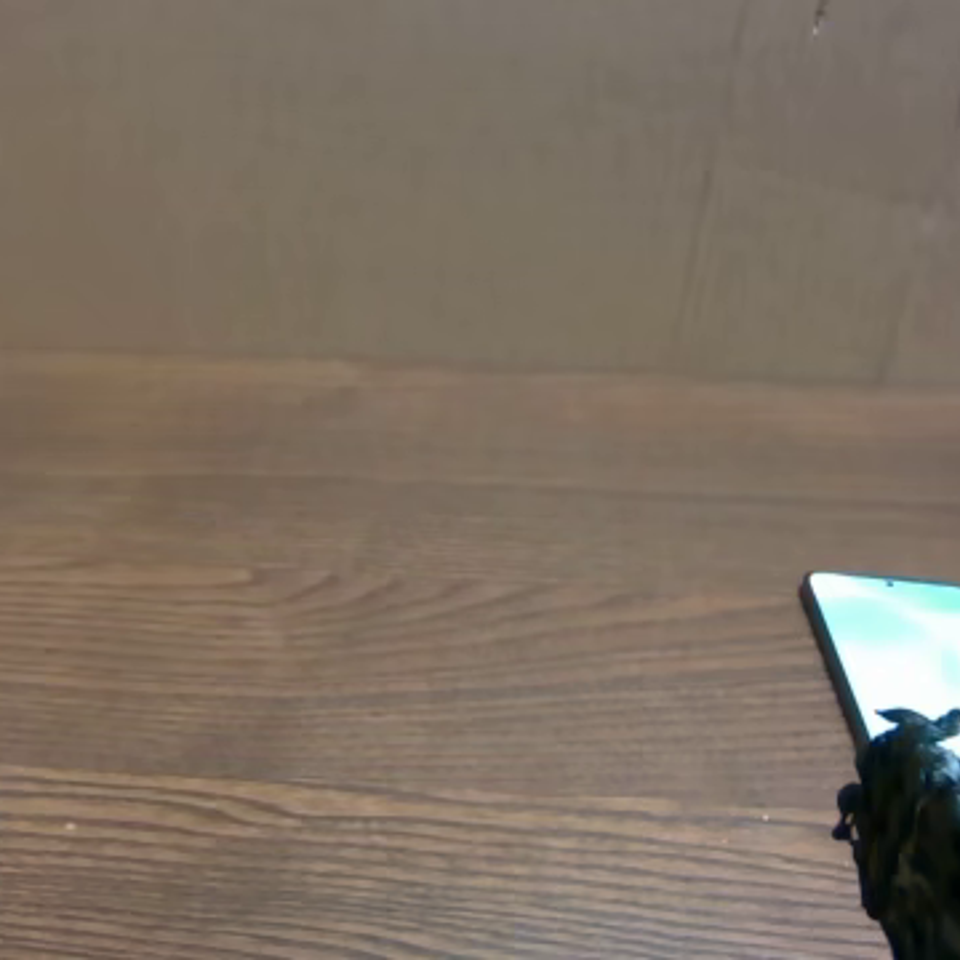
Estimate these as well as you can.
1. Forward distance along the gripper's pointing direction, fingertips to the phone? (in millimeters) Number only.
217
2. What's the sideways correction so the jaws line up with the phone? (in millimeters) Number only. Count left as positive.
-217
